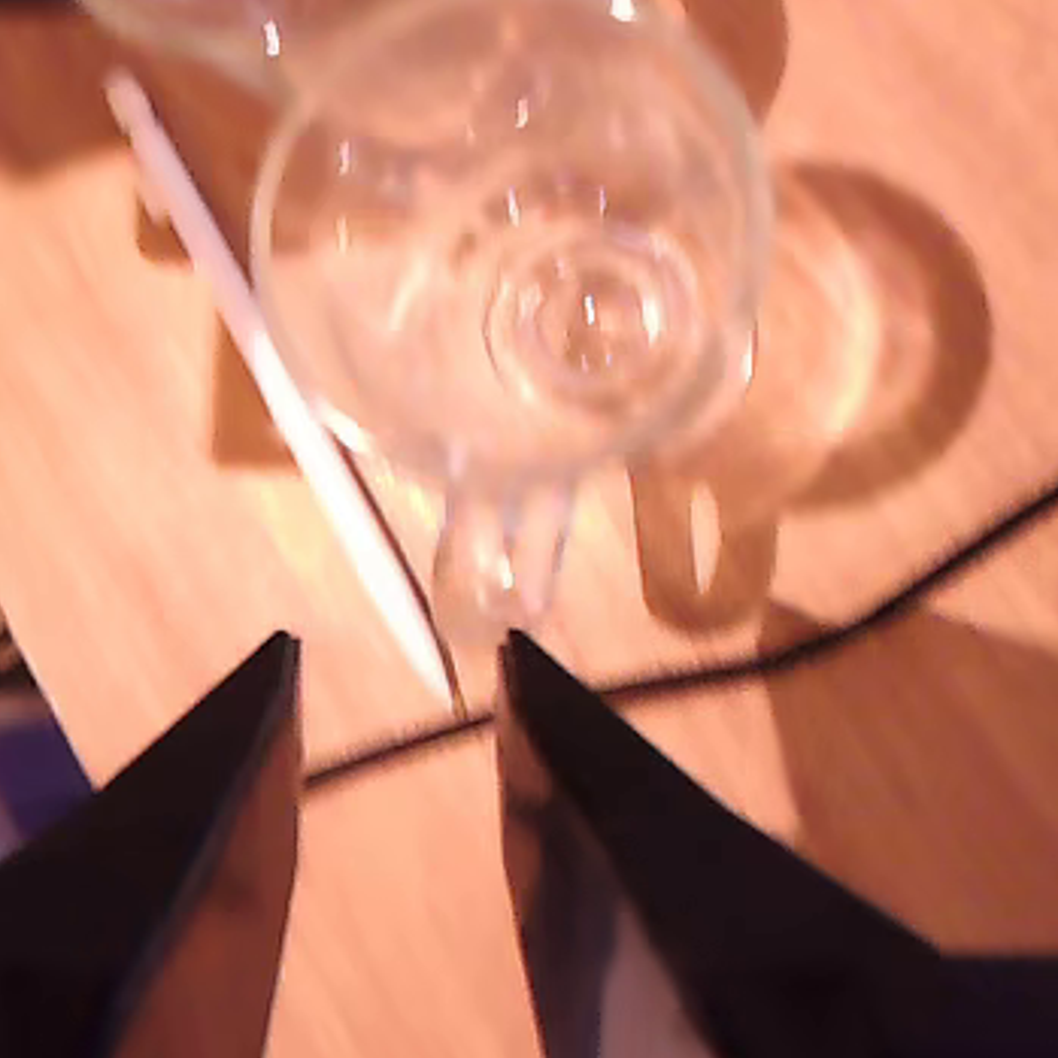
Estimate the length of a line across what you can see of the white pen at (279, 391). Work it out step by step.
Real size: about 15.2 cm
Endpoints: (106, 78), (453, 704)
Size in the image = sqrt((453 - 106)^2 + (704 - 78)^2) = 716 px
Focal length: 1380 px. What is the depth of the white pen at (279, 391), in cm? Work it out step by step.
Distance = focal length * real size / size in the image = 1380 * 15.2 / 716 = 29.3 cm
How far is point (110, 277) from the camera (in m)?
0.301
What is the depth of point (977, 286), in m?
0.253
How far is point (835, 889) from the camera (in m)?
0.086
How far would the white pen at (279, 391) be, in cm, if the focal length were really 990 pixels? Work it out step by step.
Distance = focal length * real size / size in the image = 990 * 15.2 / 716 = 21.0 cm
